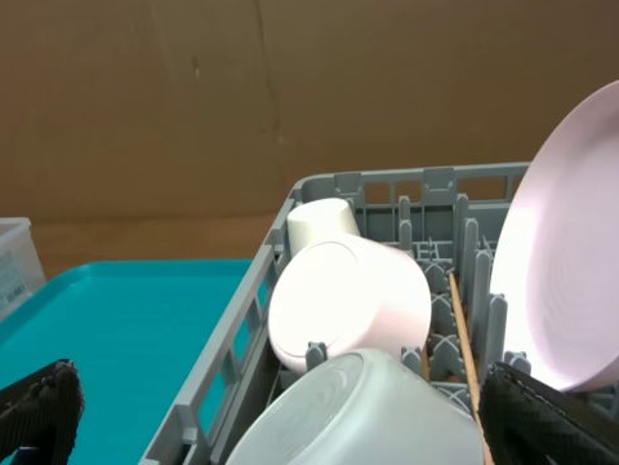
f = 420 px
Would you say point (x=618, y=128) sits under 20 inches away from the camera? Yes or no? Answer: Yes.
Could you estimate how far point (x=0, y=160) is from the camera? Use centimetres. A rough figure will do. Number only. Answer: 69
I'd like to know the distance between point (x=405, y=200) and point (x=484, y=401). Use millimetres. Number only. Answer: 358
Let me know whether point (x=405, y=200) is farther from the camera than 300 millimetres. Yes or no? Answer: Yes.
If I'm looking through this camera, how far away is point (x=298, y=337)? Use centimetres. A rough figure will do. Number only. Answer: 26
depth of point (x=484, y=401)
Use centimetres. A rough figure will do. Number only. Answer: 10
